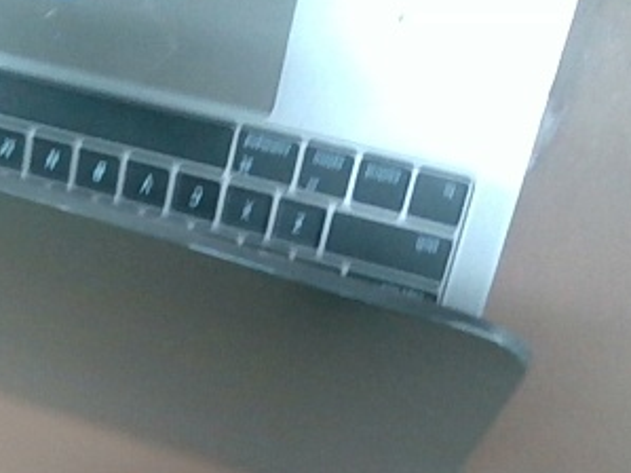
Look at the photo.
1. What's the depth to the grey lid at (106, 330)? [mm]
295
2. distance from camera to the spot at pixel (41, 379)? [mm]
304
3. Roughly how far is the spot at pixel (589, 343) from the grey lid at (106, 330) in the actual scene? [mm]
168
